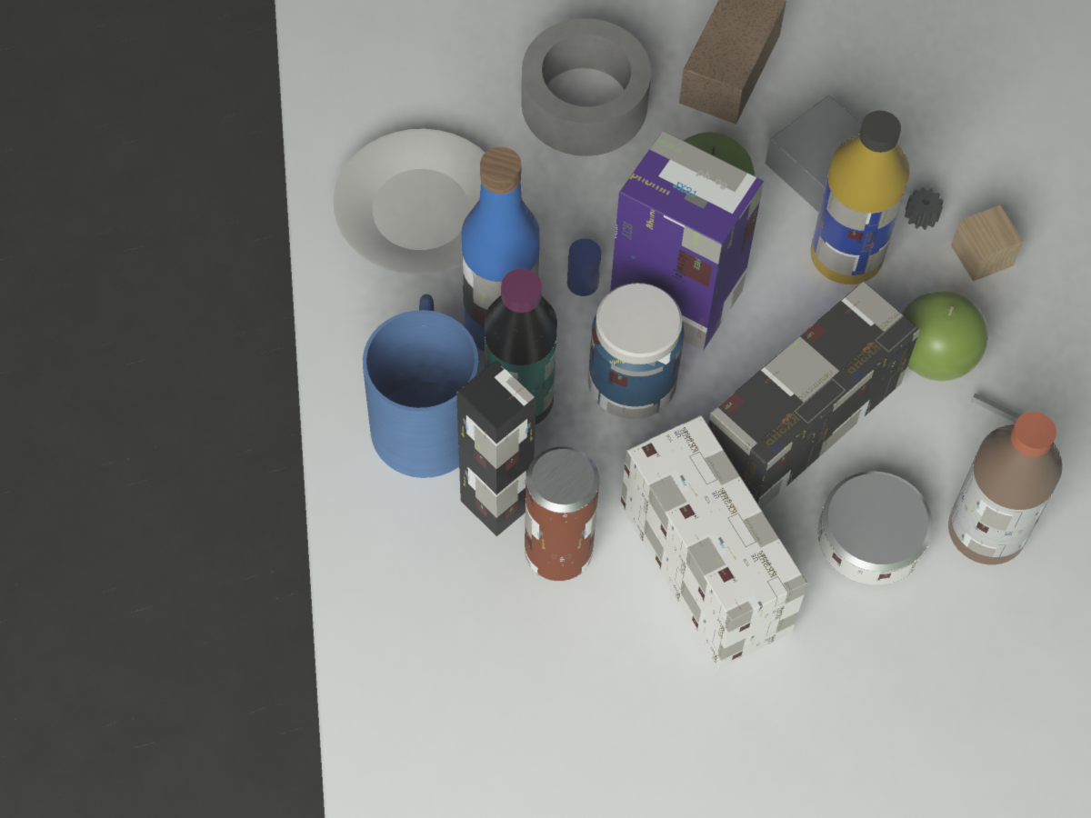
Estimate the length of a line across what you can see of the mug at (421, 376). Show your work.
True size ≈ 13.7 cm
Endpoints: (418, 310), (426, 477)
Size in pixels = sqrt((426 - 418)^2 + (477 - 310)^2) = 167 px
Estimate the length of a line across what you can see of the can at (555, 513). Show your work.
True size ≈ 5.1 cm
Endpoints: (526, 513), (596, 514)
Size in pixels = sqrt((596 - 526)^2 + (514 - 513)^2) = 70 px
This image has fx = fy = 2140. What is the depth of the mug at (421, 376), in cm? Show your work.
Distance = focal length * true size / size in pixels = 2140 * 13.7 / 167 = 175.6 cm
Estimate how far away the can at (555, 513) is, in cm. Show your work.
Distance = focal length * true size / size in pixels = 2140 * 5.1 / 70 = 155.9 cm
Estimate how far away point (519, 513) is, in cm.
167.0
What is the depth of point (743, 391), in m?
1.632
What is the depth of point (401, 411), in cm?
159.7
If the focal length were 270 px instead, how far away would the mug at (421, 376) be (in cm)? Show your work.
Distance = focal length * true size / size in pixels = 270 * 13.7 / 167 = 22.1 cm
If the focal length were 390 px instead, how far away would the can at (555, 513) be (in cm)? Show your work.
Distance = focal length * true size / size in pixels = 390 * 5.1 / 70 = 28.4 cm
